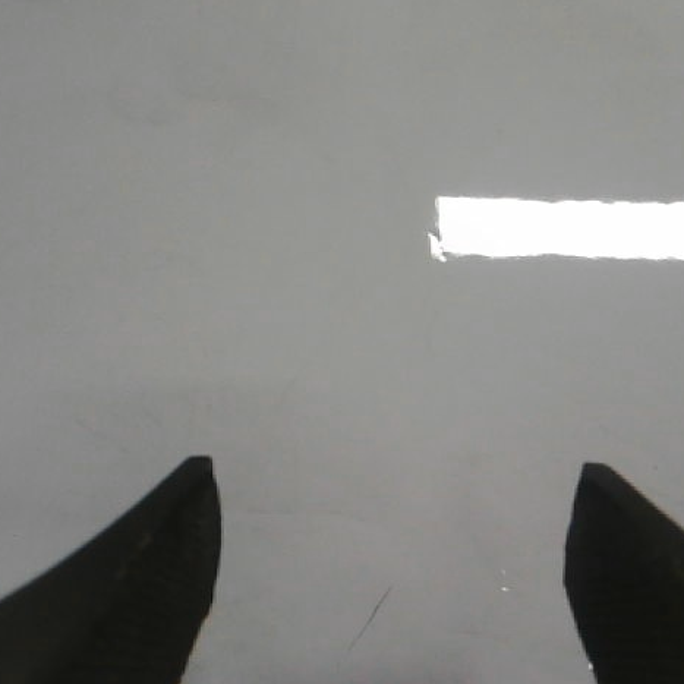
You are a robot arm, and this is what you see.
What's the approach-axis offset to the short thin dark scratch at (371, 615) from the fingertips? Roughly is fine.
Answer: Roughly 47mm
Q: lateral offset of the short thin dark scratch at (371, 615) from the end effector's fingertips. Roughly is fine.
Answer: Left: 6mm
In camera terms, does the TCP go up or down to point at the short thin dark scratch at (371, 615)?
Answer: Down
